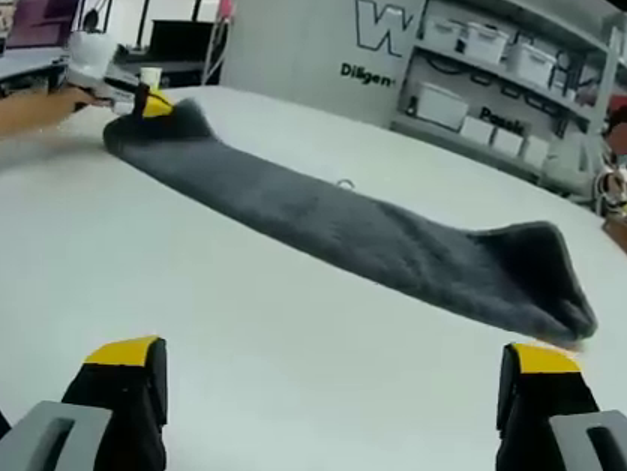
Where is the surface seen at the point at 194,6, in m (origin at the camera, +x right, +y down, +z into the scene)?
(-1.564, -2.848, 3.044)

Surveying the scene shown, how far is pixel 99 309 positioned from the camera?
187 millimetres

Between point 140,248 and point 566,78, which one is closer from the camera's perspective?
point 140,248

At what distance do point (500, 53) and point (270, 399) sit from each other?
224.5 cm

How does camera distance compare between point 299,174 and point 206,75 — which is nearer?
point 299,174

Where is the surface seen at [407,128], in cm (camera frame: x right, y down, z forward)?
(79.9, -90.2, 250.5)

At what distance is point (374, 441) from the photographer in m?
0.158

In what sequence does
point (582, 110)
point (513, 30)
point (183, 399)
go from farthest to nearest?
point (513, 30)
point (582, 110)
point (183, 399)

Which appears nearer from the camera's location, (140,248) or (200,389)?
(200,389)

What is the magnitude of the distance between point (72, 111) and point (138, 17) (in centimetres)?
471.9

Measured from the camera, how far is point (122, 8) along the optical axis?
329.3cm

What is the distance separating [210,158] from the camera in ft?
1.447

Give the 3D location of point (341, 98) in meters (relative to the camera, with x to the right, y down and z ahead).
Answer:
(0.246, -1.223, 2.644)

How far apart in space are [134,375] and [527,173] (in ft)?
9.751

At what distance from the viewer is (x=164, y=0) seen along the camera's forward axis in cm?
310.0

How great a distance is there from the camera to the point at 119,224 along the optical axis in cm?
27.6

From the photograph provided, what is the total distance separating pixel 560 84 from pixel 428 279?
294.0cm

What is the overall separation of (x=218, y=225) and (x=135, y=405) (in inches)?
10.17

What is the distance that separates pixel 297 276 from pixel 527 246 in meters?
0.258

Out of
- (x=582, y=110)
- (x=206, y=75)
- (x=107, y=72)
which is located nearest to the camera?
(x=107, y=72)

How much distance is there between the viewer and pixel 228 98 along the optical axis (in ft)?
3.225

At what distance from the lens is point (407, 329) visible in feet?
0.819

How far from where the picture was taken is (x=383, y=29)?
225.3 cm
